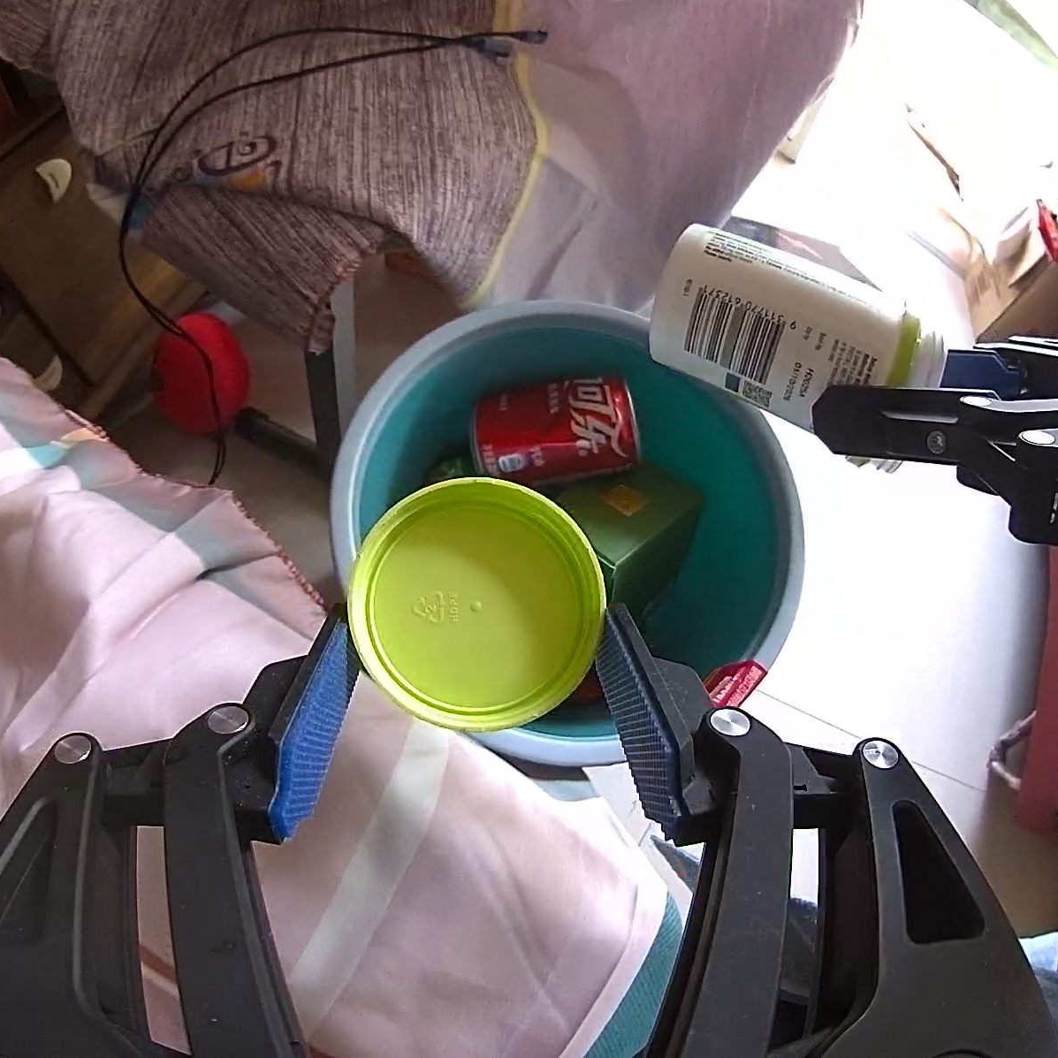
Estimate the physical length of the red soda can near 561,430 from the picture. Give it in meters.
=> It's about 0.091 m long.
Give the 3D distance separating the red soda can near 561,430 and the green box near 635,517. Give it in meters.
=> It's about 0.065 m.
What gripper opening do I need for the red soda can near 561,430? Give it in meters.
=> Probably around 0.059 m.
